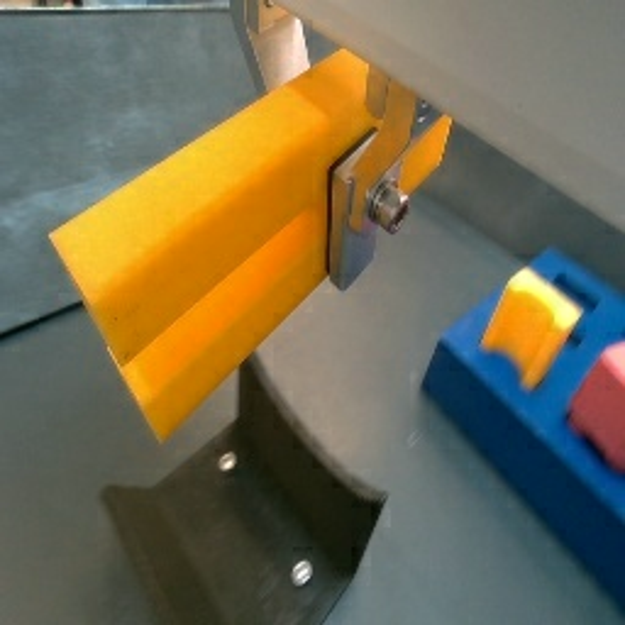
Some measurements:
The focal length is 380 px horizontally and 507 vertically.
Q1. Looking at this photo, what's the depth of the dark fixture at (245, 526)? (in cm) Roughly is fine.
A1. 25 centimeters

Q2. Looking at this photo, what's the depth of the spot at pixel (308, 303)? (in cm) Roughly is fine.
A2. 40 centimeters

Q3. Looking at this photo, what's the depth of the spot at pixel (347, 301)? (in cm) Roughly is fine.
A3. 41 centimeters

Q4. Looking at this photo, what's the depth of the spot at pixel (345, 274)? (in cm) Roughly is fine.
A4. 13 centimeters

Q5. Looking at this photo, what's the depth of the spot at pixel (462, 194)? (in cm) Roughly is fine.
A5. 55 centimeters

